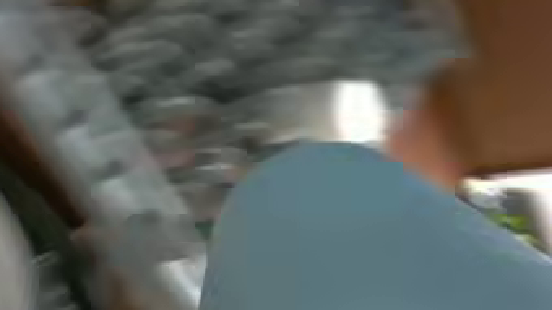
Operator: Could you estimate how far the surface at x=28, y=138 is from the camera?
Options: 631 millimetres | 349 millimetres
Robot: 349 millimetres
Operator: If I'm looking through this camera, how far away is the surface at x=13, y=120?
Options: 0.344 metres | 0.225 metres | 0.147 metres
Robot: 0.344 metres
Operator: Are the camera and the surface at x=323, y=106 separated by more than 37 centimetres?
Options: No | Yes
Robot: Yes
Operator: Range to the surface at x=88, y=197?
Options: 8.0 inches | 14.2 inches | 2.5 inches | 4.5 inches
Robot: 14.2 inches
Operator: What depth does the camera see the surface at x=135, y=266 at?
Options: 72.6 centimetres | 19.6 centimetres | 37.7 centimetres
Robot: 37.7 centimetres
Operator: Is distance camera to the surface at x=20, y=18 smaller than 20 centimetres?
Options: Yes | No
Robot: No
